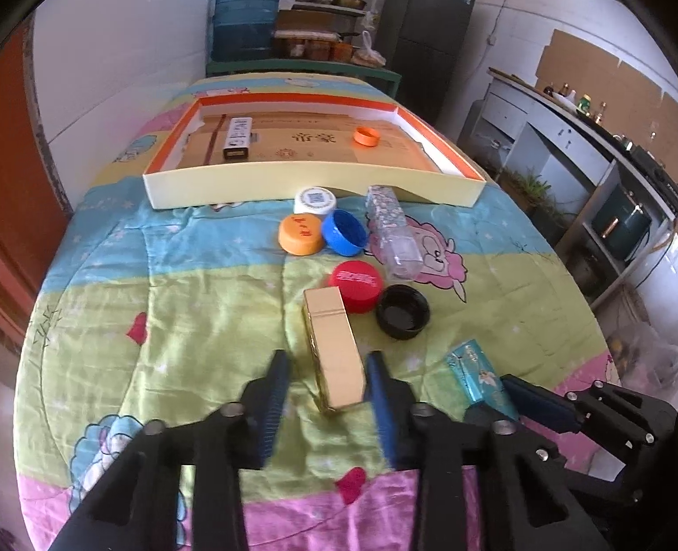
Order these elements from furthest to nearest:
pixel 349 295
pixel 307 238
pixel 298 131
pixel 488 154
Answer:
pixel 488 154 > pixel 298 131 > pixel 307 238 > pixel 349 295

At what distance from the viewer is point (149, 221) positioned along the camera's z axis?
16.3cm

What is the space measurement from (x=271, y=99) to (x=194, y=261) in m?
0.289

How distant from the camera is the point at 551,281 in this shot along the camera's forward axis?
20.9 centimetres

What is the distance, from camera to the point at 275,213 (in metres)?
0.188

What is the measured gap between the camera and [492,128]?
1225 millimetres

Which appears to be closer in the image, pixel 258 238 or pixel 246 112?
pixel 258 238

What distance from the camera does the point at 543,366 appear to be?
0.145m

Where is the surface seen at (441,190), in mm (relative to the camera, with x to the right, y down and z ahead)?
(94, -78, 228)

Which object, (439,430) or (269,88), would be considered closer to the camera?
(439,430)

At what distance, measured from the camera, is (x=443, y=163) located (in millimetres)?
287

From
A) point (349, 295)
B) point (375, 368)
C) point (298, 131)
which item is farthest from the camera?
point (298, 131)

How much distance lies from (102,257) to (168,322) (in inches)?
3.37

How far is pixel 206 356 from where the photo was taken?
116mm

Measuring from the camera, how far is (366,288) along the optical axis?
14.5 centimetres

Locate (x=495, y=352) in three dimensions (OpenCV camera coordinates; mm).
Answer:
(100, 48, 147)

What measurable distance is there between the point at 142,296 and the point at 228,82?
2.002 feet

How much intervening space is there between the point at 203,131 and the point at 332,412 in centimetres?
31.8

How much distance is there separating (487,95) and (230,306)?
1695mm

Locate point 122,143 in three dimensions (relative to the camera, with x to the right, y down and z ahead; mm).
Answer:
(-281, -179, 239)

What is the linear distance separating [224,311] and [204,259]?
40 millimetres

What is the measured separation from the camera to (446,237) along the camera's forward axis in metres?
0.207

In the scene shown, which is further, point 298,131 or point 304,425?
point 298,131
